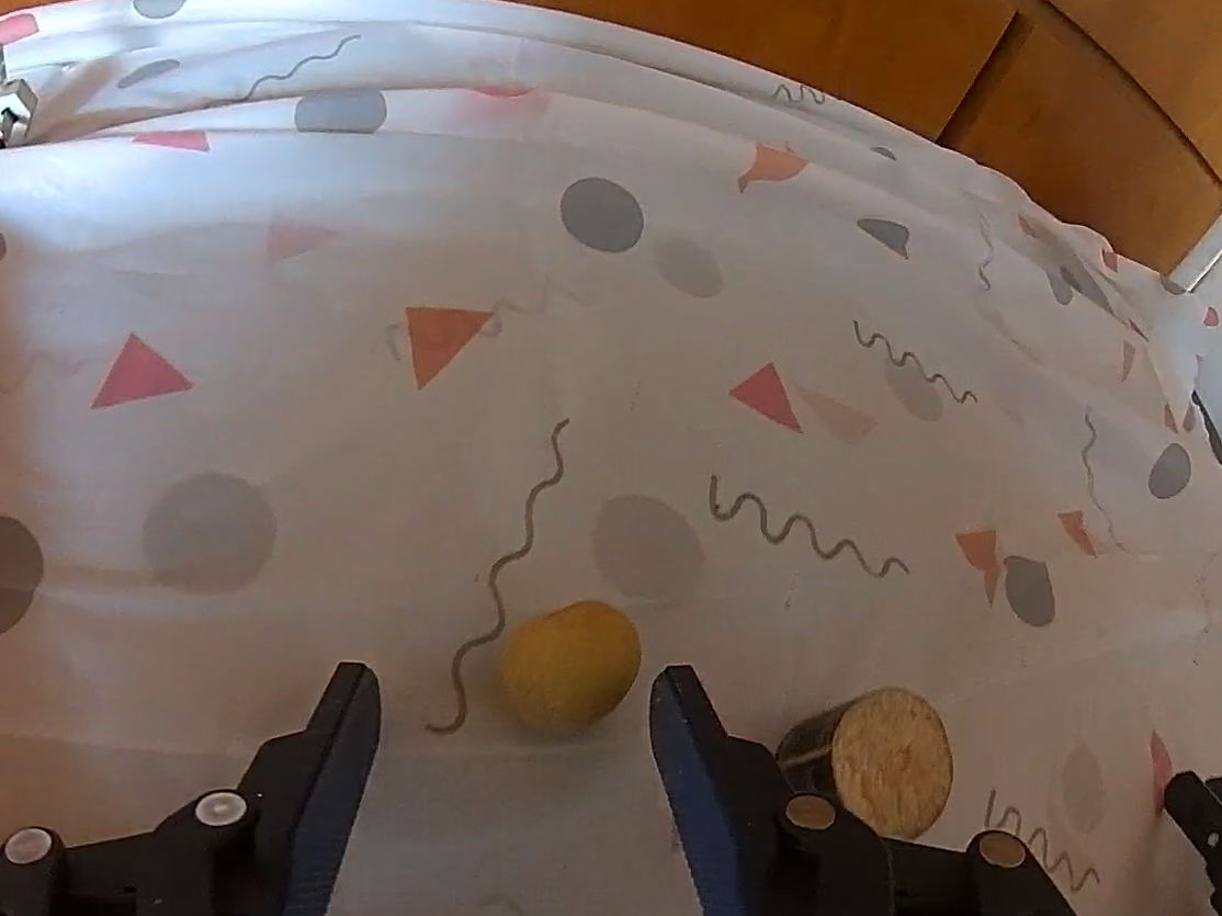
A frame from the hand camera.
Q1. teleop here, will the small brown round fruit near (569, 666) fit between the pads at 5 cm open?
[A] No [B] Yes
A1. B

Q2. If I'm looking through this camera, how far away is the cloth near (381, 329)?
[A] 33 cm [B] 10 cm [C] 62 cm [D] 18 cm
A2. D

Q3. Could you tell me how far apart the small brown round fruit near (569, 666) and the cloth near (381, 329) really are?
[A] 1 cm [B] 3 cm [C] 11 cm [D] 5 cm
A3. C

